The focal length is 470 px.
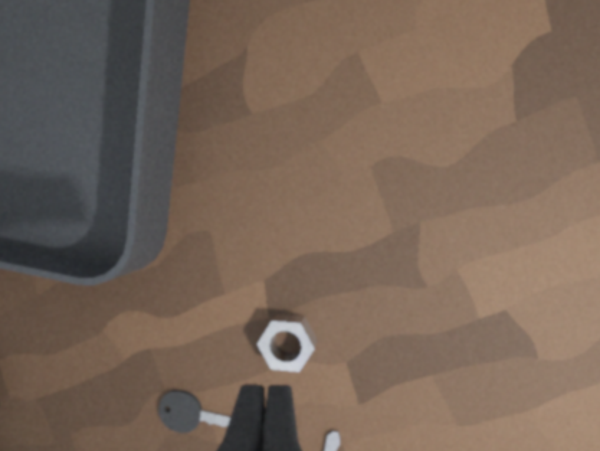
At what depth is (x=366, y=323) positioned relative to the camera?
0.242 meters

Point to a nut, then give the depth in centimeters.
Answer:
(278, 353), 24.4 centimeters

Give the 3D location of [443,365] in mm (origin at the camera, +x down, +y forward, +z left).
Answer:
(72, 236, -74)

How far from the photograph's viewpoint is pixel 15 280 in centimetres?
27.6

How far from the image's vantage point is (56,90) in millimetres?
257

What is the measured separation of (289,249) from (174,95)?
9.5cm

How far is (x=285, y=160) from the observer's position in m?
0.242

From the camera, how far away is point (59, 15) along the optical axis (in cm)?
25.3

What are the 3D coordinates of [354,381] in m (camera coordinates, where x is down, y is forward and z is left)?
(0.083, 0.245, -0.029)

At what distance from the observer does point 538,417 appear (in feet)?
0.755

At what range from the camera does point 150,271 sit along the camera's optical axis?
260mm

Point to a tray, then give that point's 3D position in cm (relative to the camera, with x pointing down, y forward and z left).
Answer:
[15, 91], at (-7.0, 26.2, 15.2)

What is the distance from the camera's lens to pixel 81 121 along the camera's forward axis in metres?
0.256
